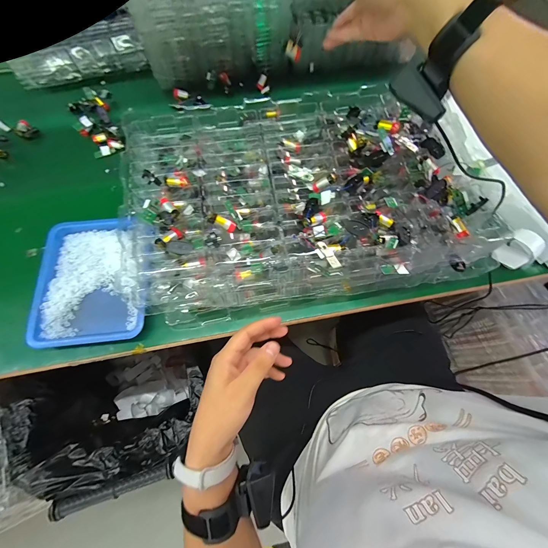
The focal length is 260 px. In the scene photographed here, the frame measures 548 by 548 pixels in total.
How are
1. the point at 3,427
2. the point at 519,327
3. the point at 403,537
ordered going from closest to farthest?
the point at 403,537, the point at 3,427, the point at 519,327

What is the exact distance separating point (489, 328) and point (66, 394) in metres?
1.151

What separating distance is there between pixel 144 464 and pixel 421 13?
855 millimetres

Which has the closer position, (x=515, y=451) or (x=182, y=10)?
(x=515, y=451)

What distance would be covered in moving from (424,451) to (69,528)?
1677mm

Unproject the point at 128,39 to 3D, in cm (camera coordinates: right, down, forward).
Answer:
(-32.9, -53.1, 59.1)

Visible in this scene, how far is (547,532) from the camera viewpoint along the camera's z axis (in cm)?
15.9

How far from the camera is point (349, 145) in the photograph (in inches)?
16.95

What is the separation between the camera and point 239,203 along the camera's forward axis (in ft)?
1.412

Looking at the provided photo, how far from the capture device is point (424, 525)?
19.3cm

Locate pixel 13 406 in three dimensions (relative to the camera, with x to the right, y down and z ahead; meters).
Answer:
(-0.575, 0.292, 0.578)

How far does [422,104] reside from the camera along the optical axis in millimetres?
299

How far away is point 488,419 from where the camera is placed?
273 millimetres

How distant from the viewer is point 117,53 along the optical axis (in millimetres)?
608

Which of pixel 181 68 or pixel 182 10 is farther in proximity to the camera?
pixel 181 68

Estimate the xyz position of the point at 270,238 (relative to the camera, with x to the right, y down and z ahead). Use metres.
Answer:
(-0.005, -0.054, 0.394)

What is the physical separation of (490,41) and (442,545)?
41.0cm

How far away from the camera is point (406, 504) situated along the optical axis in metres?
0.216

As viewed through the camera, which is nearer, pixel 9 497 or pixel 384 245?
pixel 384 245

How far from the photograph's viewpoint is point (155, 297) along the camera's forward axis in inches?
14.04

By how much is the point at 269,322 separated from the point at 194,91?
0.632 m

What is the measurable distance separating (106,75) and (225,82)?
29.4 centimetres

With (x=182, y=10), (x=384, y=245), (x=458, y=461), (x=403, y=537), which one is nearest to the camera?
(x=403, y=537)
